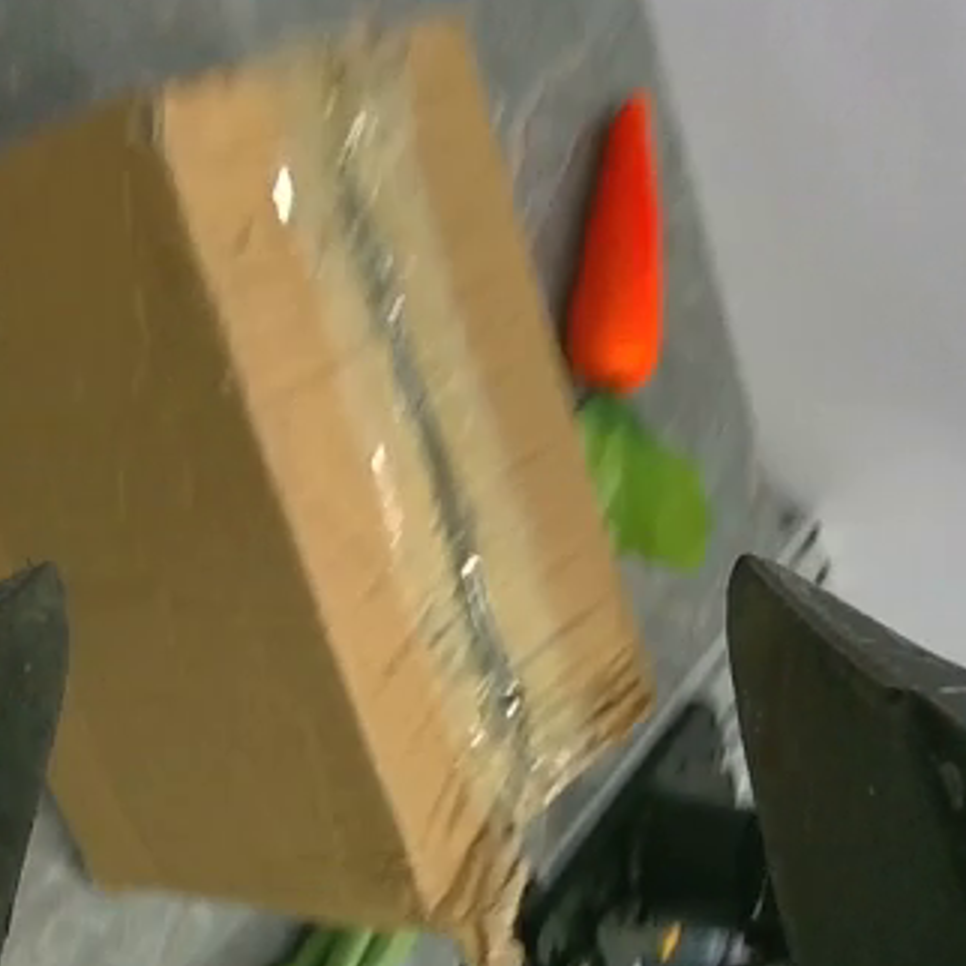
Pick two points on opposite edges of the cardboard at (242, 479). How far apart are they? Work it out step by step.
Real size ≈ 19.4 cm
Edge pixels: (131, 96), (373, 925)
Size in pixels = √((373 - 131)² + (925 - 96)²) = 864 px
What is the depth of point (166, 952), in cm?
37.3
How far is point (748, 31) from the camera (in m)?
0.695
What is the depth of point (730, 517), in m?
0.713
